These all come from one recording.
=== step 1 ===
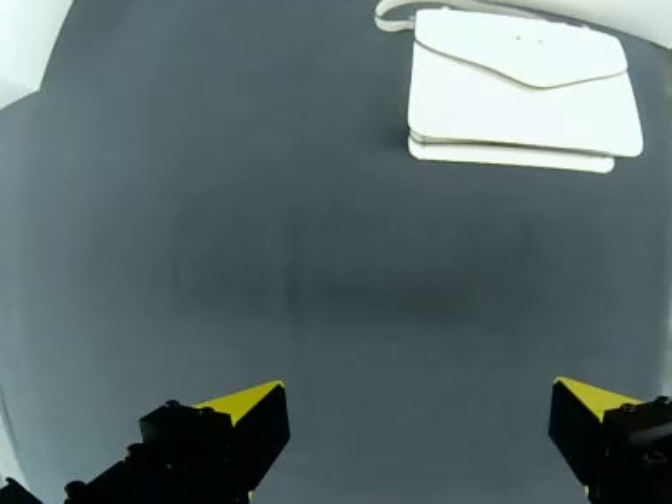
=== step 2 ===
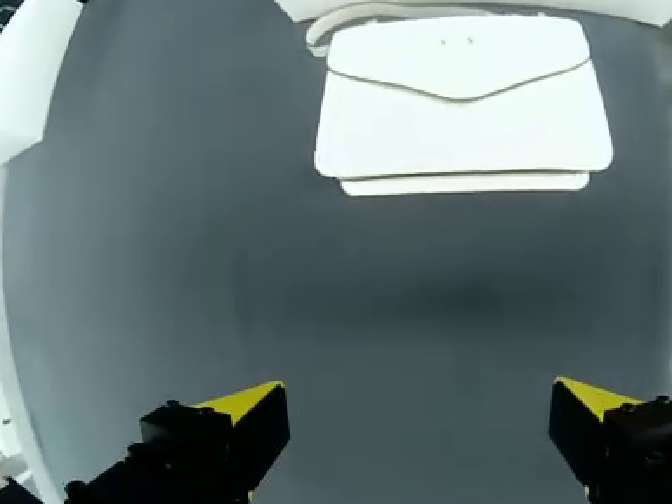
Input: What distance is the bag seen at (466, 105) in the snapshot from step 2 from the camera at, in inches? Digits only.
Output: 8.4
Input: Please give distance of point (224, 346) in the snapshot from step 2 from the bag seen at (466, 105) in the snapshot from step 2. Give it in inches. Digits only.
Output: 11.9
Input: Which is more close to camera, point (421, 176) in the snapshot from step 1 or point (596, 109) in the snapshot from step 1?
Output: point (596, 109) in the snapshot from step 1
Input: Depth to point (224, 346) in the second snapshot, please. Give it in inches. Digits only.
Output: 13.7
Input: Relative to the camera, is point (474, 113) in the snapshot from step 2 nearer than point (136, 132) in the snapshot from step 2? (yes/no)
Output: Yes.
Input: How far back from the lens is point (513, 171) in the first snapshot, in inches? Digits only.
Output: 11.6
